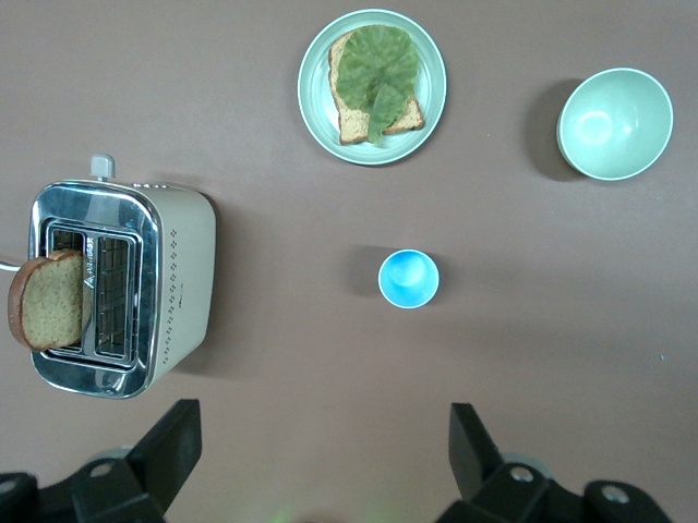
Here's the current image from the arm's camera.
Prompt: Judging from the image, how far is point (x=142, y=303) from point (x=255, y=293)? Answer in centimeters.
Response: Roughly 19.3 centimeters in a straight line.

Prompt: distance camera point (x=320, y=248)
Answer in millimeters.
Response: Somewhere near 630 millimeters.

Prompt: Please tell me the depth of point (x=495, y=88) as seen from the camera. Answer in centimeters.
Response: About 57.5 centimeters.

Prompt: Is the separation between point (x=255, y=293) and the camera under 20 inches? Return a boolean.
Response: false

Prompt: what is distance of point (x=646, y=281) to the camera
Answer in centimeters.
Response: Close to 60.3 centimeters.

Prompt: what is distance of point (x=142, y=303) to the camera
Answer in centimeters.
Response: Maybe 47.7 centimeters.

